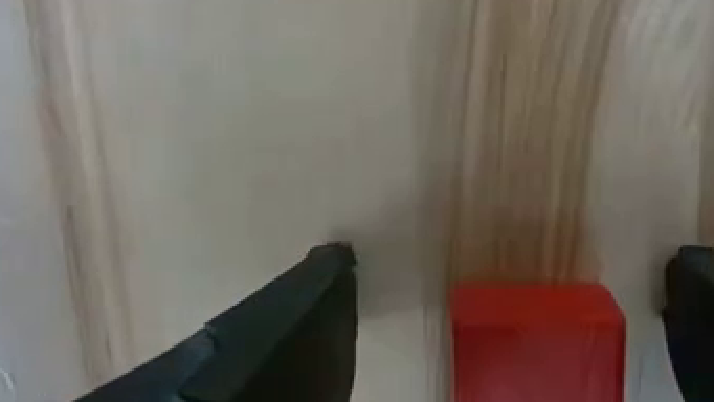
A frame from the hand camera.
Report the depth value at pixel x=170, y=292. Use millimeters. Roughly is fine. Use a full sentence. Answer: The depth at pixel x=170, y=292 is 101 millimeters.
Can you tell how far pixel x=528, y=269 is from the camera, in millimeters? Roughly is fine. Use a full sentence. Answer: In camera coordinates, pixel x=528, y=269 has a depth of 93 millimeters.
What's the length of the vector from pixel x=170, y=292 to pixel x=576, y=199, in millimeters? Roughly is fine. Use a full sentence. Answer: A straight line from pixel x=170, y=292 to pixel x=576, y=199 would be 58 millimeters long.
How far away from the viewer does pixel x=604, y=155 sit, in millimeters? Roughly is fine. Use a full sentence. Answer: Relative to the camera, pixel x=604, y=155 sits at a depth of 87 millimeters.
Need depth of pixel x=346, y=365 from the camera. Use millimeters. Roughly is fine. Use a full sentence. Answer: From where the picture was taken, pixel x=346, y=365 is about 98 millimeters away.
